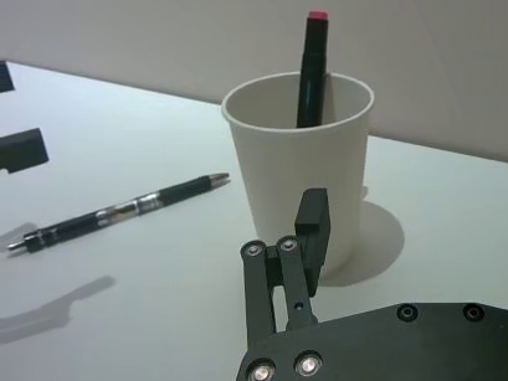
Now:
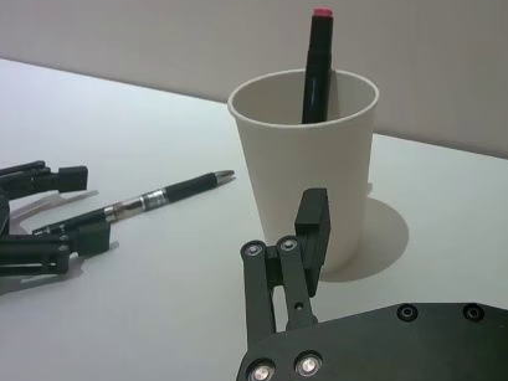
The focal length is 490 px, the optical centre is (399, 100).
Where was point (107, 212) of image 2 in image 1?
[99, 216]
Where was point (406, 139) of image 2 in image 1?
[402, 141]
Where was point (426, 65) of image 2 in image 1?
[422, 66]
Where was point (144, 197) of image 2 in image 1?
[138, 201]
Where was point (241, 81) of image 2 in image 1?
[235, 84]
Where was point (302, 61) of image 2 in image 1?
[297, 64]
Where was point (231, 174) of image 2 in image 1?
[226, 177]
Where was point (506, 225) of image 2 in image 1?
[502, 227]
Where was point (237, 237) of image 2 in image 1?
[233, 239]
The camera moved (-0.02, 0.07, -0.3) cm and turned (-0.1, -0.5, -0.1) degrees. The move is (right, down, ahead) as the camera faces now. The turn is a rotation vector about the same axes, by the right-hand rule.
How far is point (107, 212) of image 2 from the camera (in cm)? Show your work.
Match in image 1: (99, 216)
Lens distortion: small
Without the rotation = (99, 216) rotated by (0.1, 0.5, 0.1) degrees = (105, 214)
Shift in x = 105 - 107 = -2 px, too small to triangulate
Depth ≈ 35.2 cm
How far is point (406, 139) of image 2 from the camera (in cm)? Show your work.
Match in image 1: (402, 141)
Lens distortion: small
Without the rotation = (402, 141) rotated by (0.1, 0.5, 0.1) degrees = (406, 140)
Shift in y = 140 - 139 = 1 px, too small to triangulate
Depth ≈ 48.2 cm
